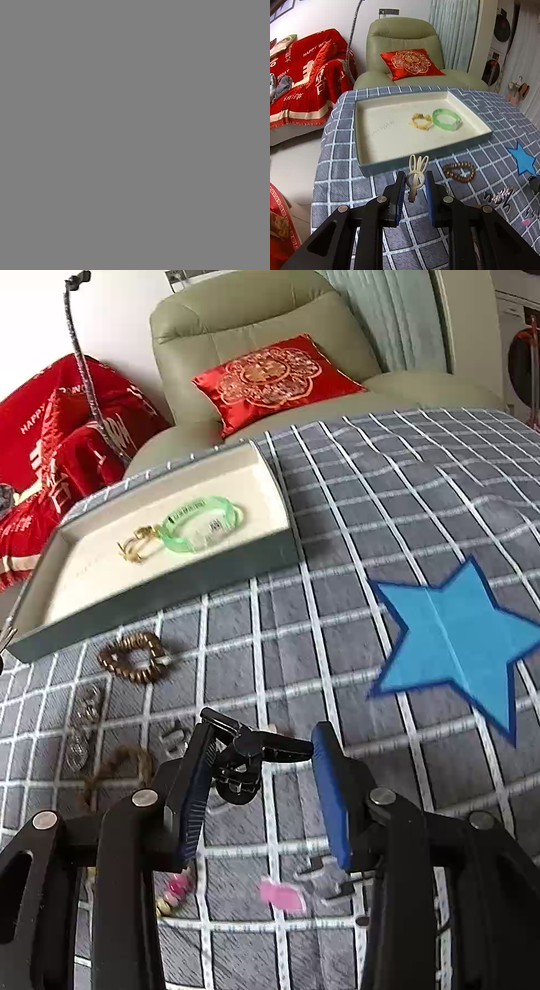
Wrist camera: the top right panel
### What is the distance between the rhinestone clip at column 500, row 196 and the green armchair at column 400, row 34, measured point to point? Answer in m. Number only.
1.362

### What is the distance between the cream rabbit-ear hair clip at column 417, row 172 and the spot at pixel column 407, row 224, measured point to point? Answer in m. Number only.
0.085

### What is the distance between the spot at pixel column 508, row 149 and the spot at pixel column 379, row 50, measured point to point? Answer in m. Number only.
1.175

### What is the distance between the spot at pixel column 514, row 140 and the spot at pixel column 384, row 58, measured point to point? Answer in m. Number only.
1.046

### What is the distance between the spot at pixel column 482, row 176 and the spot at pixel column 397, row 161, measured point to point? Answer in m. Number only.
0.158

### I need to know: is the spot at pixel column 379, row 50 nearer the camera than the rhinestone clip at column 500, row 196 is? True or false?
false

